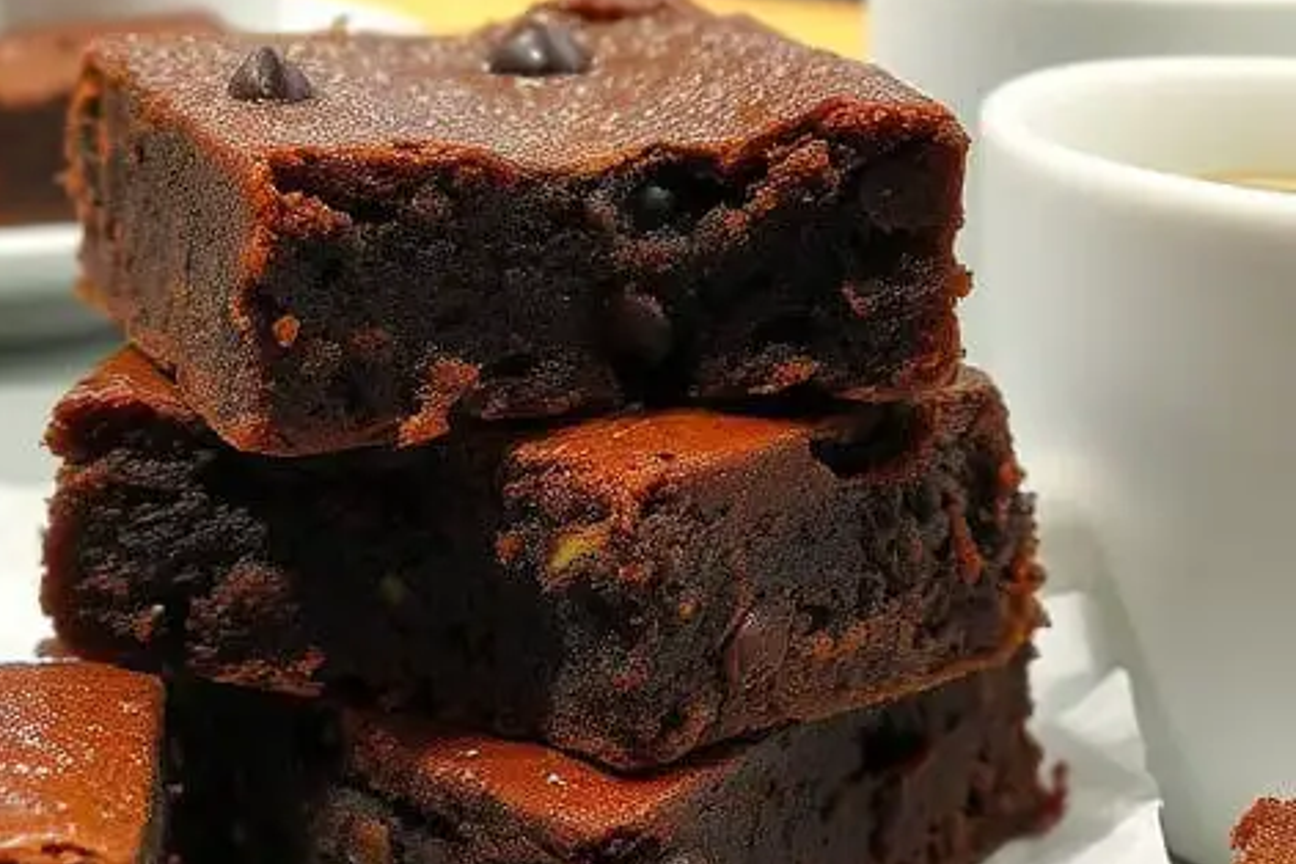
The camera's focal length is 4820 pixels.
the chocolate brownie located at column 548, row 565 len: 0.079 meters
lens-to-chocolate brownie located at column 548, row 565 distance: 0.372 meters
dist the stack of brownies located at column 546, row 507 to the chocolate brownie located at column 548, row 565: 0.005 meters
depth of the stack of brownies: 0.376 meters
